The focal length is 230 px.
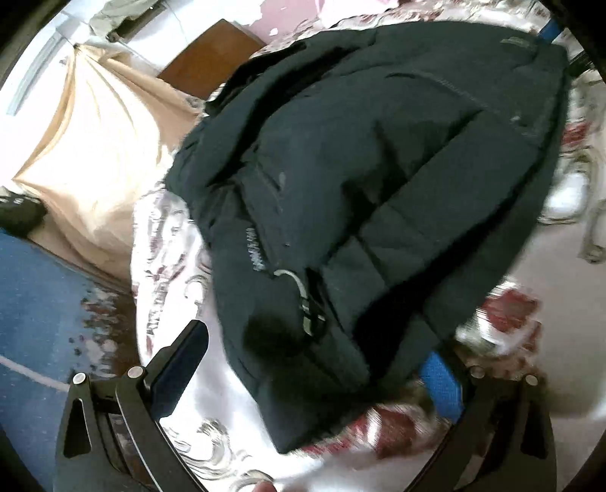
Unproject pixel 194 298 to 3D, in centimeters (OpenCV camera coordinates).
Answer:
(-9.1, 3.7, 17.5)

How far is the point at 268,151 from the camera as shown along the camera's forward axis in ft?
0.563

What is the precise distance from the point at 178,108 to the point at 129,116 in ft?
1.307

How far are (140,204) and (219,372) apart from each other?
0.704m

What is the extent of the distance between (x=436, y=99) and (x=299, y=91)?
9.89 inches

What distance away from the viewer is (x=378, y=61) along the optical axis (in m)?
0.174

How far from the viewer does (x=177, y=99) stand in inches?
45.89

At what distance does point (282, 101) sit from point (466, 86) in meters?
0.258

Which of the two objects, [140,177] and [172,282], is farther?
[140,177]

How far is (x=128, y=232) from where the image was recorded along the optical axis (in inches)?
37.39

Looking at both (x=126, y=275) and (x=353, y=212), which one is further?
(x=126, y=275)

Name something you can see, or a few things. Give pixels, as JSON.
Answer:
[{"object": "floral bedspread", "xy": [235, 409]}, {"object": "cream pillow", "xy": [95, 151]}, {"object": "wooden headboard", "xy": [212, 53]}, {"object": "large black padded jacket", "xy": [371, 170]}]

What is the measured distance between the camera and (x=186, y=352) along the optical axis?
81 mm

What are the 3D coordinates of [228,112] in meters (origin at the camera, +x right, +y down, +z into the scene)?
(-0.113, -0.212, 0.289)

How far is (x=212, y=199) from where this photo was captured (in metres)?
0.257

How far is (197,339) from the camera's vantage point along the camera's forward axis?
91 mm

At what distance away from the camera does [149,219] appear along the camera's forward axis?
412 mm

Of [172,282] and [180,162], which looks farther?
[180,162]
